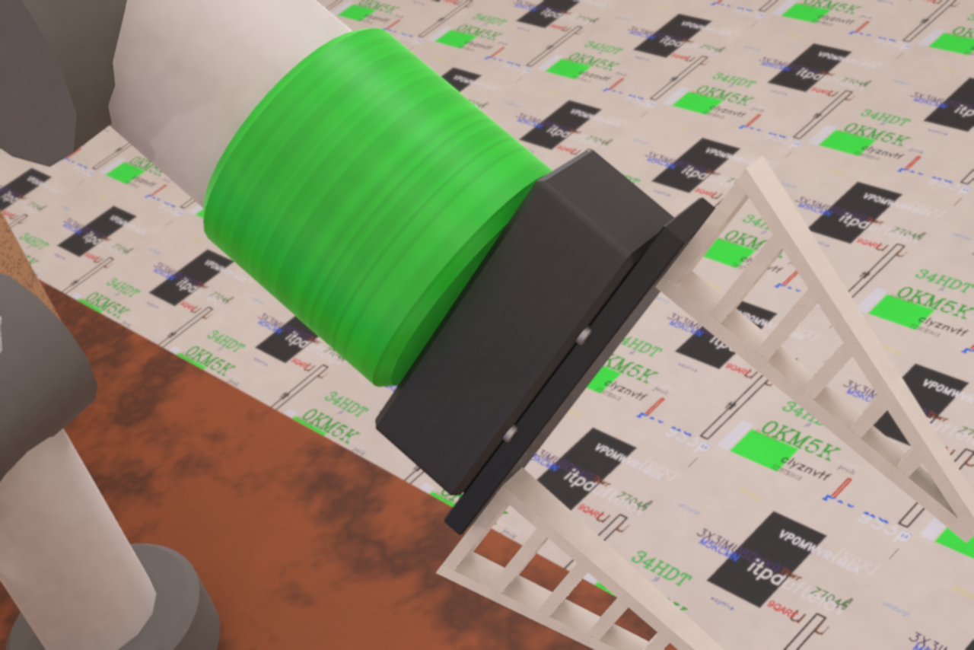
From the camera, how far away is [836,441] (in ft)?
5.457

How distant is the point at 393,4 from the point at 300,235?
2.385m

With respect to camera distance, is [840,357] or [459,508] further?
[459,508]

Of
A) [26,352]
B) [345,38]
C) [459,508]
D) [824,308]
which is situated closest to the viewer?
[824,308]

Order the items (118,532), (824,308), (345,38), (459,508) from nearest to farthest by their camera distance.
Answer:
(824,308), (345,38), (459,508), (118,532)

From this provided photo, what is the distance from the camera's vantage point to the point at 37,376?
67.4 cm

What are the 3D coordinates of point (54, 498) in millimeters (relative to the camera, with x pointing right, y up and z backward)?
(-185, -74, -703)

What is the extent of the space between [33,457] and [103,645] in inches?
4.26

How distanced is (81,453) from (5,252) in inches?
4.76

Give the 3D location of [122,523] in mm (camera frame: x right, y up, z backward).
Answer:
(-194, -106, -877)

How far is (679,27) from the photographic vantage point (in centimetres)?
239.4

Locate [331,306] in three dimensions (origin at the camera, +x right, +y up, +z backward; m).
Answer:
(-0.035, 0.004, -0.374)

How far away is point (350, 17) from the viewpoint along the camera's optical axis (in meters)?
2.707

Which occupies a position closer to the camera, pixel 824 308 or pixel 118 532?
pixel 824 308

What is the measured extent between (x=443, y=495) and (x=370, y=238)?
1.407 metres

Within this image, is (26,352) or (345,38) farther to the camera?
(26,352)

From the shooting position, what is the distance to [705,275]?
6.325 feet

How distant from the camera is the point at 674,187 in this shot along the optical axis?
2.084 metres

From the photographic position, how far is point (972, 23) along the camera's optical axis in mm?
2193

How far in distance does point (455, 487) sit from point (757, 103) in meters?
1.853

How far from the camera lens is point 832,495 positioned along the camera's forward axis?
1607 millimetres

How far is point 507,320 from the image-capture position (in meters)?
0.374

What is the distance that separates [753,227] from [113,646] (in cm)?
134.5
